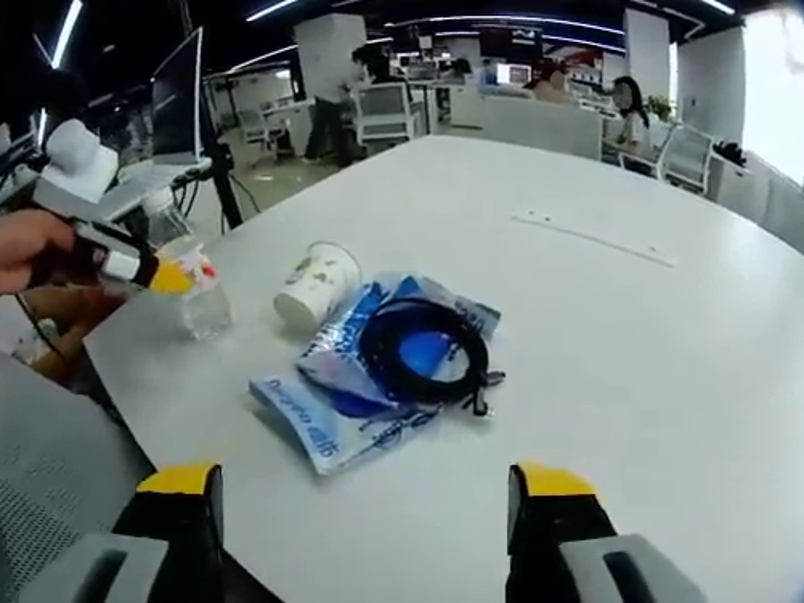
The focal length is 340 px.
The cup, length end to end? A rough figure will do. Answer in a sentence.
I make the cup about 9 centimetres.
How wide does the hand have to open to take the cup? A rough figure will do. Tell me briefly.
Around 6 centimetres across.
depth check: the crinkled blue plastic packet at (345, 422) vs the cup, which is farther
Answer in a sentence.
The cup is deeper.
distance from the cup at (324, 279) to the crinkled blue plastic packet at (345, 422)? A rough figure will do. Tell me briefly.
Roughly 14 centimetres.
